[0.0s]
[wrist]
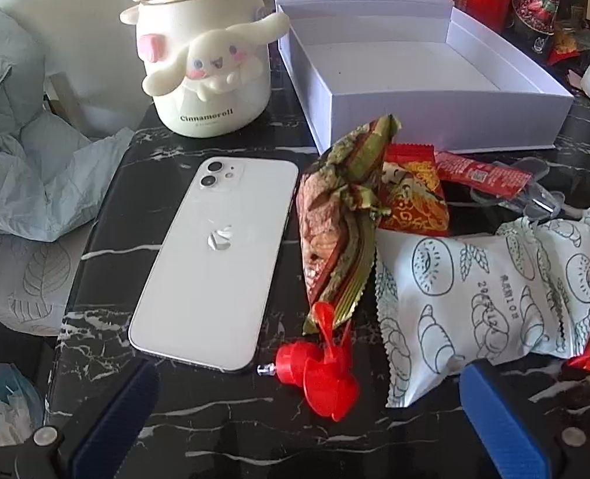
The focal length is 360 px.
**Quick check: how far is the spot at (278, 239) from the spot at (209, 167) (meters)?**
0.081

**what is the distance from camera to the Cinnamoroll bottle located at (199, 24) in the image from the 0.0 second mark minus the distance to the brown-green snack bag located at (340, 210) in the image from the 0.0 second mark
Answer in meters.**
0.046

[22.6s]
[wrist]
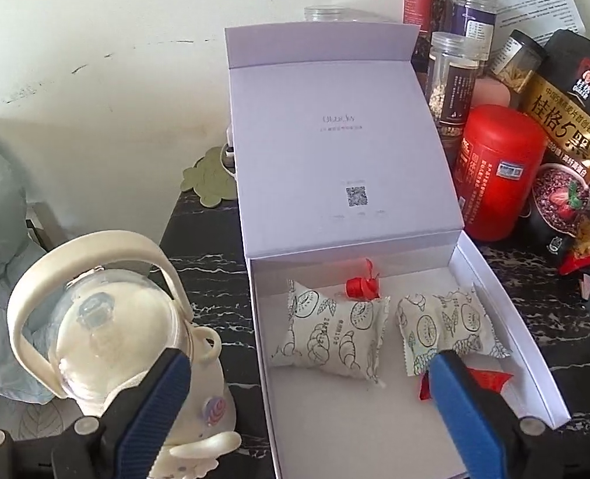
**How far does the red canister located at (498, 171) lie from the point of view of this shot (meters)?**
0.344

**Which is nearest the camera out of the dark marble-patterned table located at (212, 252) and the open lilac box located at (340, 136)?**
open lilac box

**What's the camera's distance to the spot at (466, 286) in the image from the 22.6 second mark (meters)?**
0.347

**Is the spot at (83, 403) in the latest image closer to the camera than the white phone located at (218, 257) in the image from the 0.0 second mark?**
Yes

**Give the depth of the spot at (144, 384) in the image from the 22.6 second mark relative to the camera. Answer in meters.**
0.089

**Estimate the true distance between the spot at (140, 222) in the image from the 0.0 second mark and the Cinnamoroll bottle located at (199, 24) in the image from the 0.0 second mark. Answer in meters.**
0.137

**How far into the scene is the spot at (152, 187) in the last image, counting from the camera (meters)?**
0.661

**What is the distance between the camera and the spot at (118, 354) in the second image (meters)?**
0.143

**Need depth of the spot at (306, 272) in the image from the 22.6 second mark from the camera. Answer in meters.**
0.351

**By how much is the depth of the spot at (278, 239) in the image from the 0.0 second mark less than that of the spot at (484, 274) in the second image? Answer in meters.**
0.109

